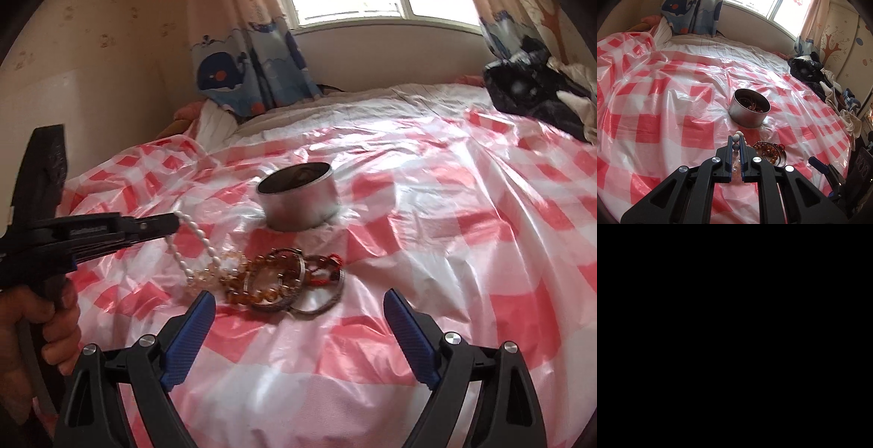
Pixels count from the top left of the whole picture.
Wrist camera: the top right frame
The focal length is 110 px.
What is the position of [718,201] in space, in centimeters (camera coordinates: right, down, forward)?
(-2.1, 11.6, 10.2)

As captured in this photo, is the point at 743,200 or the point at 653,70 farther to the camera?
the point at 653,70

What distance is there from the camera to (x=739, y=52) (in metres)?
0.689

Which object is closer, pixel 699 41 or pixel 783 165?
pixel 783 165

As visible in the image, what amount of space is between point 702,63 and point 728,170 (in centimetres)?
43.3

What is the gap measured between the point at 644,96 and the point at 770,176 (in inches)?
10.17

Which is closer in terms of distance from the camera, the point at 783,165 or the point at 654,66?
the point at 783,165

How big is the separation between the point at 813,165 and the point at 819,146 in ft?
0.442

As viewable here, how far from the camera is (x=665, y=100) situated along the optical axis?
16.7cm

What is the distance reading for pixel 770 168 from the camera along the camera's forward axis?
0.225ft

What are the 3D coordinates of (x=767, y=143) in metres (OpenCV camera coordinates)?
(0.072, 0.068, 0.214)

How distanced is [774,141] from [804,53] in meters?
1.303

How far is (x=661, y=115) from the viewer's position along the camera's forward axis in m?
0.148

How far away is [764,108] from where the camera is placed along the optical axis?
0.905 feet

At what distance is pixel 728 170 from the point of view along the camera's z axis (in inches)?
2.86

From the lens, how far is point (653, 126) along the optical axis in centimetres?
14.5

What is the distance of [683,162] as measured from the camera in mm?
130
